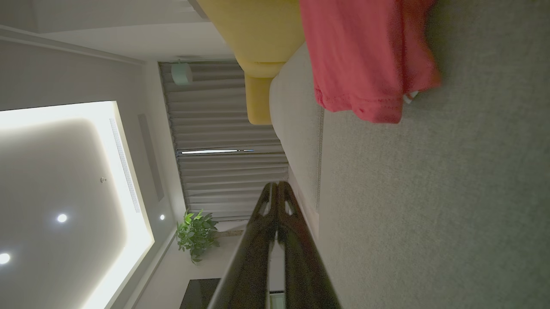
- the spot at x=101, y=92 depth: 7.9 ft
- camera distance difference the spot at x=83, y=247 vs the garment @ x=360, y=56: 6.3 ft
- the spot at x=465, y=164 z-depth: 0.4 ft
- the spot at x=438, y=28 distance to camera: 0.4 ft
- depth reading for the spot at x=178, y=252: 11.7 ft
- the spot at x=205, y=205 z distance from camera: 13.8 ft
